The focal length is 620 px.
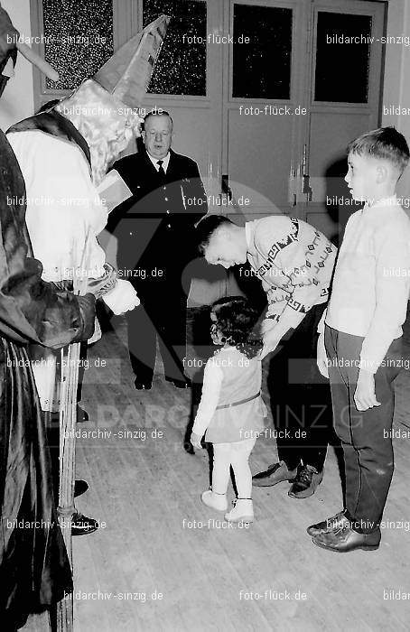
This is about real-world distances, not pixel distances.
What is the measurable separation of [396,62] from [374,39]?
317 millimetres

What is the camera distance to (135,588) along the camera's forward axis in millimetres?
1873

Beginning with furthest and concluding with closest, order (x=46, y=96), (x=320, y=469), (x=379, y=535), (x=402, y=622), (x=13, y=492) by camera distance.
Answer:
(x=46, y=96), (x=320, y=469), (x=379, y=535), (x=402, y=622), (x=13, y=492)

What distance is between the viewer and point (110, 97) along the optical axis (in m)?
1.87

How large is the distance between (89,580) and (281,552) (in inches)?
24.7

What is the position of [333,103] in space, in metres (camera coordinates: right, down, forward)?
(1.17, -1.93, 5.66)

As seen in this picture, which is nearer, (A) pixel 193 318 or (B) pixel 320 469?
(B) pixel 320 469

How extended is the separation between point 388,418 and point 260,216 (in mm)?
4037

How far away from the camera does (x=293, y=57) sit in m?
5.45

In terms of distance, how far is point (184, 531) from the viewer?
2189 millimetres

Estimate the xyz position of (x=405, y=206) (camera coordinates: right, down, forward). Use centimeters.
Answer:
(181, -99, 560)

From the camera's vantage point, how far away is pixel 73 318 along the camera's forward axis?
1.29m

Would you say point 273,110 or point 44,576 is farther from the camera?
point 273,110

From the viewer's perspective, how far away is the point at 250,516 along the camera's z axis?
224cm

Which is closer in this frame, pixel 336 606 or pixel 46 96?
pixel 336 606

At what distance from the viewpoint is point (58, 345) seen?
4.17 feet

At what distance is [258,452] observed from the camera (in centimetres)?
284

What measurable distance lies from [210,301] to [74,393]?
443 cm

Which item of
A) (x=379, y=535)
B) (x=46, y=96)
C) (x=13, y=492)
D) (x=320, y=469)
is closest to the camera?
(x=13, y=492)

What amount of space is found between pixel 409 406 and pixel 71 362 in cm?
248

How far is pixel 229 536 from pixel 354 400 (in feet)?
2.26

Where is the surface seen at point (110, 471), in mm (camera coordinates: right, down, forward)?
(-401, 662, 2645)

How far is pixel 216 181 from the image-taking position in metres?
5.51
